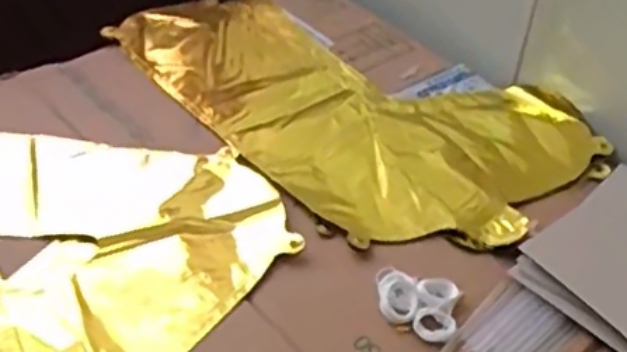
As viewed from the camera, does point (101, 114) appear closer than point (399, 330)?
No

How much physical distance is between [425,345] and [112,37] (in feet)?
1.433

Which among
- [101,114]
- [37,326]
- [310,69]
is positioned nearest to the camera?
[37,326]

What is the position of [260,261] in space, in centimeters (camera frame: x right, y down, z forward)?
(-3.6, 5.8, 53.7)

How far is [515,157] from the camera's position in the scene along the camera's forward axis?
66.0 cm

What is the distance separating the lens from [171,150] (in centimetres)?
61.7

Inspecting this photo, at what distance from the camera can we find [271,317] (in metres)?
0.511

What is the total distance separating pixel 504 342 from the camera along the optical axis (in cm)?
49.7

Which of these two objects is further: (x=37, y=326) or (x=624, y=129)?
(x=624, y=129)

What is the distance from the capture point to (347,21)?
784 mm

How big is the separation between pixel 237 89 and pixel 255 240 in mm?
209

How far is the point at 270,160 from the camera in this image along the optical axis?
0.619 metres

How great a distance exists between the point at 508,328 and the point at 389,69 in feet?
0.996

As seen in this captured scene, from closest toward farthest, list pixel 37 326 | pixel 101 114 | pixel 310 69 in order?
pixel 37 326
pixel 101 114
pixel 310 69

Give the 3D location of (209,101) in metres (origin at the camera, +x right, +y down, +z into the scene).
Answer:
(-0.088, -0.063, 0.688)

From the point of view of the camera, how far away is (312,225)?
56.5 cm

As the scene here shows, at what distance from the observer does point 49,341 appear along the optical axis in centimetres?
48.7

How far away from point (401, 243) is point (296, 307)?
0.097 m

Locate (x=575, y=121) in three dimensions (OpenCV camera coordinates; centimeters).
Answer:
(22.9, -4.8, 68.8)

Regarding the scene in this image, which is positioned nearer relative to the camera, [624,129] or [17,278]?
[17,278]

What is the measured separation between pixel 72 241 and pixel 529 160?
36.5 cm

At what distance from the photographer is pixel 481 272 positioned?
54.4 centimetres

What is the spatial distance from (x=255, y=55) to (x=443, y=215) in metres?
0.275
